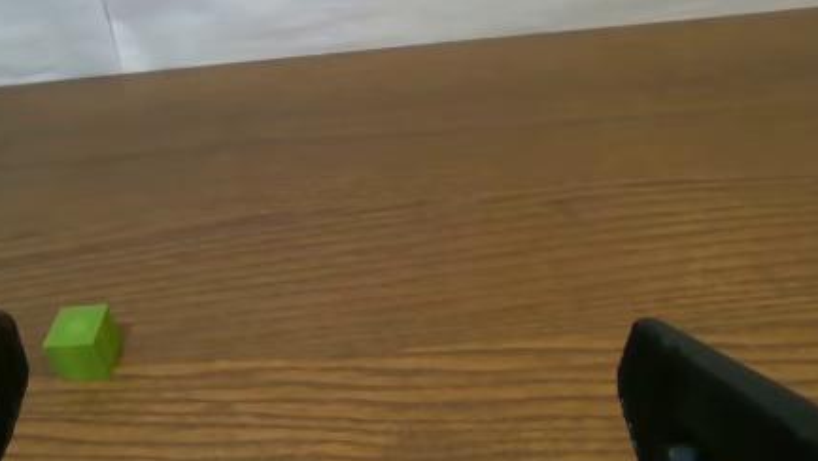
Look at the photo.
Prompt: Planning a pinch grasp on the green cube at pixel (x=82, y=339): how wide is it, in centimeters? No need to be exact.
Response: approximately 4 centimetres

